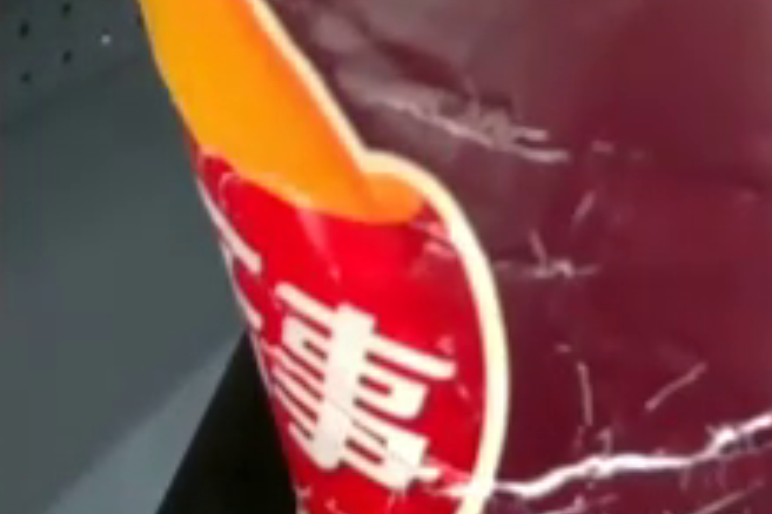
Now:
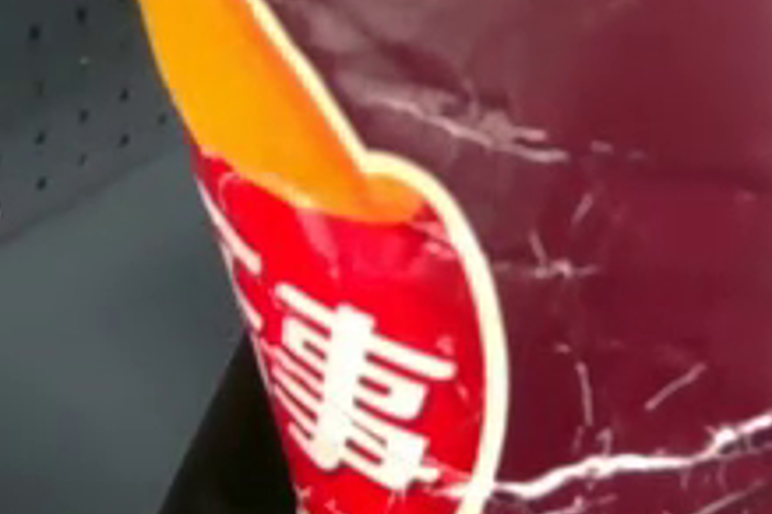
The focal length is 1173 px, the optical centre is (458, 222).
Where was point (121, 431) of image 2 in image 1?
[70, 359]
